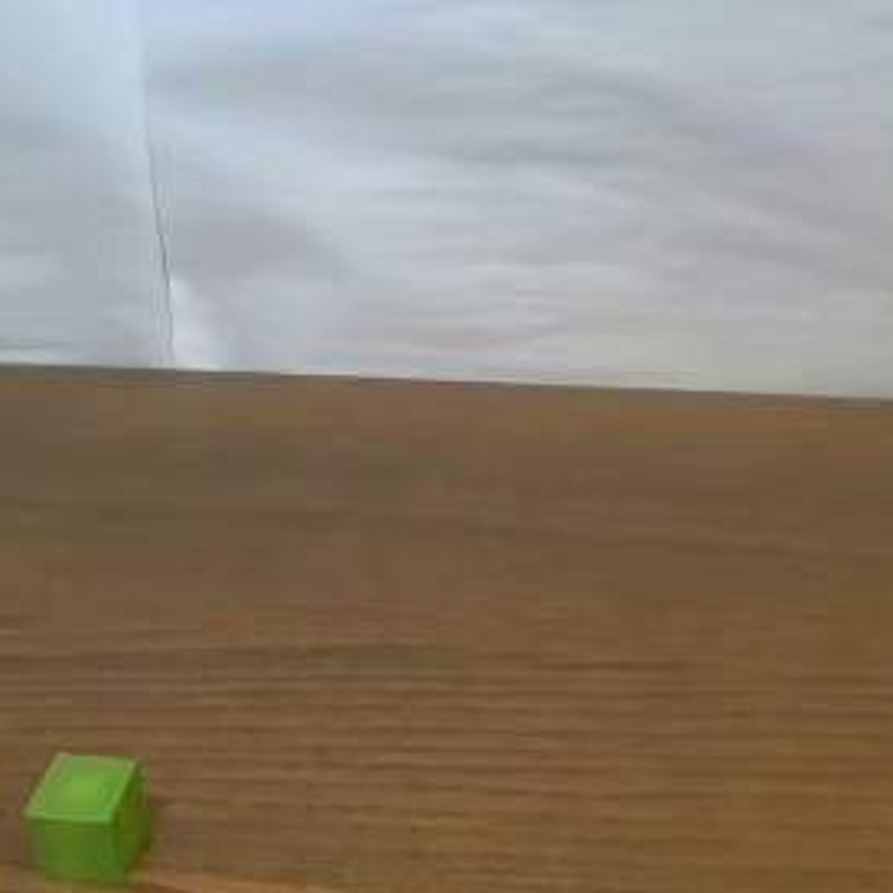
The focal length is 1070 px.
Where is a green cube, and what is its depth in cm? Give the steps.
Position in the image: (89, 822)
Edge pixels: (82, 879), (91, 759)
Apparent size = √((91 − 82)² + (879 − 759)²) = 120 px
Real size ≈ 3.5 cm
Distance from the camera = focal length × real size / apparent size = 1070 × 3.5 / 120 = 31.2 cm
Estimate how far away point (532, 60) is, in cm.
54.5
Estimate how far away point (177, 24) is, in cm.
55.6
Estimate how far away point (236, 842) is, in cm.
33.3
